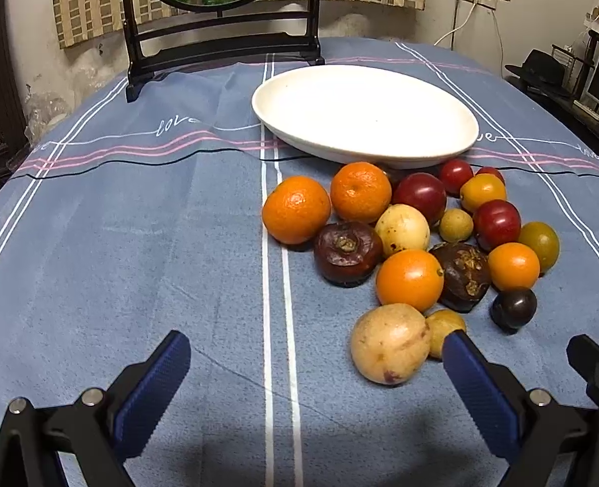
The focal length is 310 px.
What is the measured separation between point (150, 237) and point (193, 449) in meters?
0.153

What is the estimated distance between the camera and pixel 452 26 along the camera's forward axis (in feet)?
3.054

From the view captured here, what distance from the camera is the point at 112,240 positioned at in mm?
215

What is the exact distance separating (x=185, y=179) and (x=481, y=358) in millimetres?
260

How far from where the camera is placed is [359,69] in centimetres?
39.1

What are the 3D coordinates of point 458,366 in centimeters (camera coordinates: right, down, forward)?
(5.5, 4.3, 9.1)

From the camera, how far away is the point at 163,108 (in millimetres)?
381

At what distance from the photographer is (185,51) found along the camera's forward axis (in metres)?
0.470

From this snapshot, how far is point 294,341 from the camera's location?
16.5cm

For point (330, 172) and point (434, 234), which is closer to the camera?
point (434, 234)

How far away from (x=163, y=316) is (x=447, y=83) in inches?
20.99

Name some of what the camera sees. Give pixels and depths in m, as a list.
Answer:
- pale speckled round fruit (389, 351): 0.130 m
- small tan fruit (443, 327): 0.144 m

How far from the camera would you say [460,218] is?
202 mm

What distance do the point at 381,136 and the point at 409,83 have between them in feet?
0.474

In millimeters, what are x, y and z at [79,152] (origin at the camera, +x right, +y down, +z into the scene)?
(-284, -115, 312)

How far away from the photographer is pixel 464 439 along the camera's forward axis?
118 mm

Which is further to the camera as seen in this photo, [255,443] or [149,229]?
[149,229]

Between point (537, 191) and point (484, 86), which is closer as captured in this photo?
point (537, 191)
